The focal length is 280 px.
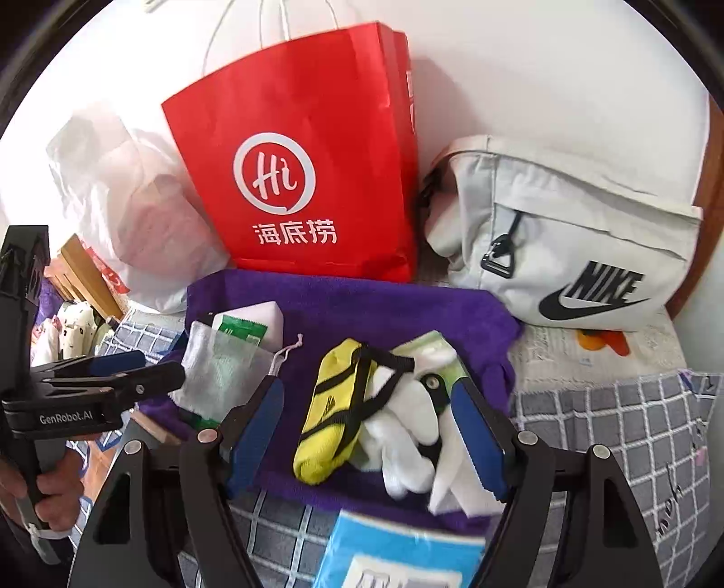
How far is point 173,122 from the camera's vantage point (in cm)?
18.1

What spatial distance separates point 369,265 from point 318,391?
13.4 centimetres

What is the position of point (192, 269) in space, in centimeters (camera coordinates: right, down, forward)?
(-22.8, -5.0, 31.0)

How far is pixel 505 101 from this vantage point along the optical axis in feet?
0.714

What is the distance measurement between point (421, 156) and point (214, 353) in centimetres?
31.0

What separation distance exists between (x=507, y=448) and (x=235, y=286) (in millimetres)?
337

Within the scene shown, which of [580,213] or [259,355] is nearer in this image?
[580,213]

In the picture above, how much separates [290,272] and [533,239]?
256 millimetres

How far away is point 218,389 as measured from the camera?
231 millimetres

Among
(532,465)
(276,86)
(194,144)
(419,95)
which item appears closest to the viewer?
(532,465)

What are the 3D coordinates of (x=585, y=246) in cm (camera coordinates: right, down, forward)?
(18.9, -5.4, 18.3)

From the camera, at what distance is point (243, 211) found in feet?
0.850

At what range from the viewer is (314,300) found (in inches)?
11.82

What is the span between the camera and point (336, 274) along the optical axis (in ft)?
0.972

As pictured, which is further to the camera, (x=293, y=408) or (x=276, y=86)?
(x=293, y=408)

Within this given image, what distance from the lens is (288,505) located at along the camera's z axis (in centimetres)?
17.8

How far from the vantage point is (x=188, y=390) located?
0.739 feet
